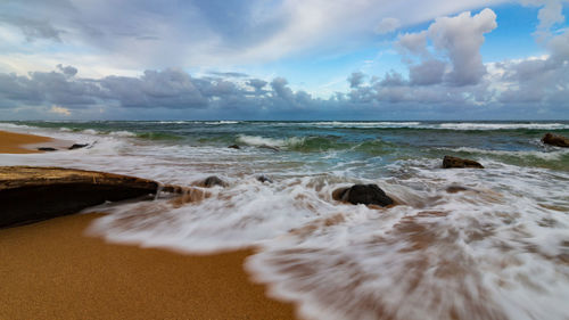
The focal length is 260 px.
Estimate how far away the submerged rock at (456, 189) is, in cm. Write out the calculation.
Edge pixels: (446, 189), (469, 189)
Real size ≈ 37.1 cm
Size in pixels = 469 - 446 = 23 px
Depth = focal length · real size / size in pixels = 260 · 37.1 / 23 = 419.4 cm
